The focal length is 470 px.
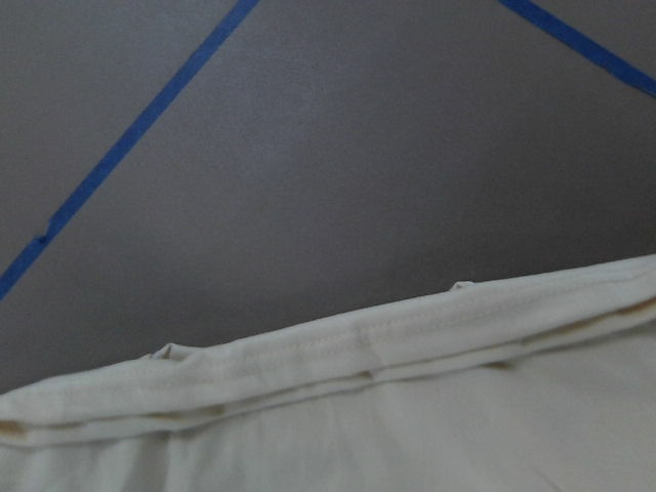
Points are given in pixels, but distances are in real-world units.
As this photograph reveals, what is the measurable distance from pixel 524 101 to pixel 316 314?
0.500 ft

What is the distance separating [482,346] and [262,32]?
0.681 feet

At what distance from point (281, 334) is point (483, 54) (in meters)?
0.180

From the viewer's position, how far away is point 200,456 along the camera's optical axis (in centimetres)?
23.7

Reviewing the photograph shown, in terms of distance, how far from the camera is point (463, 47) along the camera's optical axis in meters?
0.252

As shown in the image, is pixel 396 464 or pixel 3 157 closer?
pixel 396 464

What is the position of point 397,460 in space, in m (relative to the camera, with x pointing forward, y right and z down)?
(0.223, 0.032, 0.102)

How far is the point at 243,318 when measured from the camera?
0.246 metres

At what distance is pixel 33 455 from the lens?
0.815 ft

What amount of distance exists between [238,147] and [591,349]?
0.670 ft

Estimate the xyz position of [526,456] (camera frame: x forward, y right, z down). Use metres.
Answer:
(0.214, 0.089, 0.096)

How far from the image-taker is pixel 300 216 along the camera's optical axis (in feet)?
0.823

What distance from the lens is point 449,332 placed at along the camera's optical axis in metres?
0.224

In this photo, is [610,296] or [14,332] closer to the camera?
[610,296]

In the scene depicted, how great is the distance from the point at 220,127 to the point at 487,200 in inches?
5.87

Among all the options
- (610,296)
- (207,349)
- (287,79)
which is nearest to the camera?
(610,296)

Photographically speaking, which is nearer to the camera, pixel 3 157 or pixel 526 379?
pixel 526 379

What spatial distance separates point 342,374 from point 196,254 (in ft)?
0.329

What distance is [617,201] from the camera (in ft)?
0.751

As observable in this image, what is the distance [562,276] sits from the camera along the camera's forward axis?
22.1cm

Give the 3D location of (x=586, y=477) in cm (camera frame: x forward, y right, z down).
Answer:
(20.9, 11.4, 10.3)

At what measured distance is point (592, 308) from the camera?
21.7cm

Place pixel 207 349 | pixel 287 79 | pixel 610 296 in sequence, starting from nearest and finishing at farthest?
1. pixel 610 296
2. pixel 207 349
3. pixel 287 79
